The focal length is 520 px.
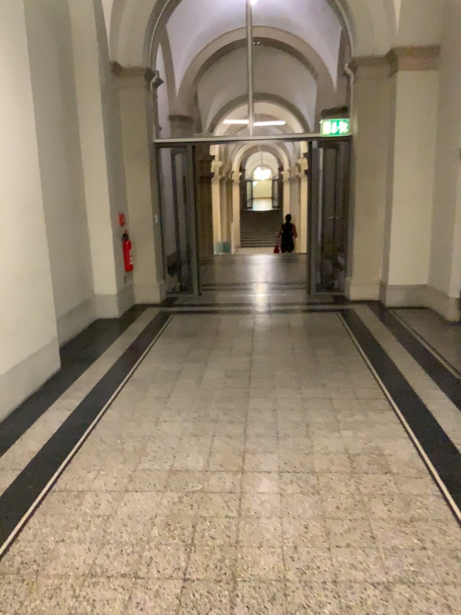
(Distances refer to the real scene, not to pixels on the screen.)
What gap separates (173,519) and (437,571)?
115 centimetres

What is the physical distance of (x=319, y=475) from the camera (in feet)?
9.04

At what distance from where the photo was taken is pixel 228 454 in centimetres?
301

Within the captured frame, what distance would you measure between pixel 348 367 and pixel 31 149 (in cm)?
303

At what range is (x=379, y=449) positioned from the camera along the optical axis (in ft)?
9.85

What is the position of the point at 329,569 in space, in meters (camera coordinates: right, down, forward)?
(0.40, 1.09, 2.09)

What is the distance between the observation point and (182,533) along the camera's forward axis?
232cm

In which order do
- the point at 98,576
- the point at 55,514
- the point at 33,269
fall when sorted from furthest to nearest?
the point at 33,269 > the point at 55,514 > the point at 98,576

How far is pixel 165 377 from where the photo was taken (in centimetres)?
423

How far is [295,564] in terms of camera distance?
2.12 m

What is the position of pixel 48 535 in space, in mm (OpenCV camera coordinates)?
(-821, 1062, 2336)

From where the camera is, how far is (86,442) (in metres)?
3.18

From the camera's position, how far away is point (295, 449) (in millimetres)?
3037

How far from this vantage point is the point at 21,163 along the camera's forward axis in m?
3.78

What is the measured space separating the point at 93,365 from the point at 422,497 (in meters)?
2.98

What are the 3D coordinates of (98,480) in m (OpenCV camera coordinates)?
(-0.70, 0.96, 2.76)

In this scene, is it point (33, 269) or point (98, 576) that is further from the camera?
point (33, 269)

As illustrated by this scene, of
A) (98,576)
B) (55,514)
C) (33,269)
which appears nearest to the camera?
(98,576)

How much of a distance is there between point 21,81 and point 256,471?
10.3 feet

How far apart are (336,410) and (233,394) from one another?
0.78m

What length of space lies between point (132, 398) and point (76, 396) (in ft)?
1.44
